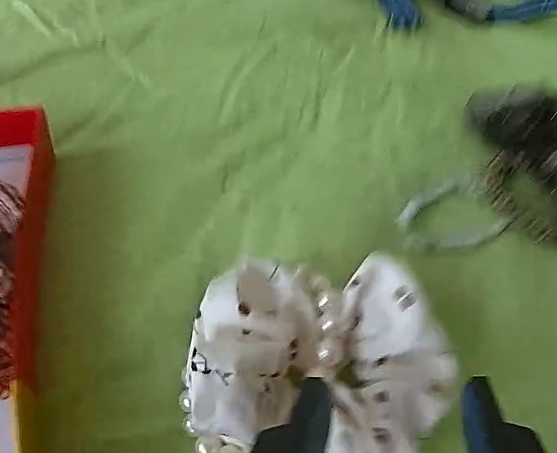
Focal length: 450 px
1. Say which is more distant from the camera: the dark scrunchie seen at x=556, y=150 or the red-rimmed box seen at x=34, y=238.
The dark scrunchie.
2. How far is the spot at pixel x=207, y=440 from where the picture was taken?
About 12.8cm.
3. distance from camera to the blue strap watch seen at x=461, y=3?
About 30.8cm.
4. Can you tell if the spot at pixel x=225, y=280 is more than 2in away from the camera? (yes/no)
Yes.
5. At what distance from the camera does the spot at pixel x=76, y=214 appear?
About 17.9cm.
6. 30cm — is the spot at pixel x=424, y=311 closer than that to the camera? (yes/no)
Yes.
